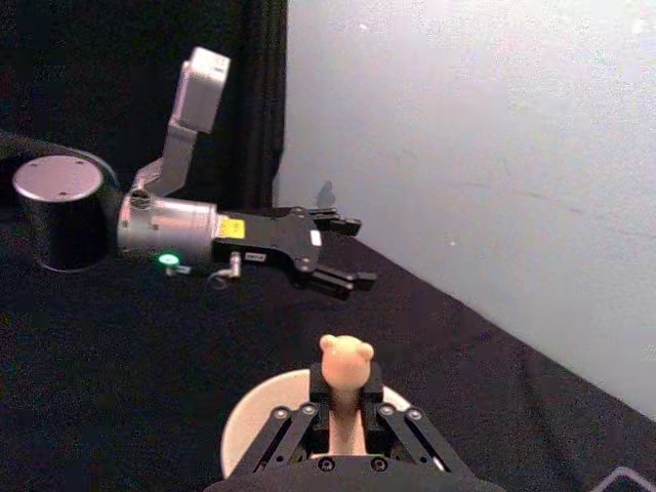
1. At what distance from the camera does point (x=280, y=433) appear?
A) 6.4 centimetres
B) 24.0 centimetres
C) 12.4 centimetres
C) 12.4 centimetres
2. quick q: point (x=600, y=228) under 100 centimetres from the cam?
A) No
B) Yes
B) Yes
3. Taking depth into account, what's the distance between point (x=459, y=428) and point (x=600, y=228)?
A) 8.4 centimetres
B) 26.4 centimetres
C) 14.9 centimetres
B) 26.4 centimetres
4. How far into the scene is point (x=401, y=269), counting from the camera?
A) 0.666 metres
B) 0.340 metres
A) 0.666 metres
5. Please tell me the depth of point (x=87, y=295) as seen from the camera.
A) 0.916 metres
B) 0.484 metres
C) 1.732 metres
B) 0.484 metres
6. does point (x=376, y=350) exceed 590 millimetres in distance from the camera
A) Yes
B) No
B) No
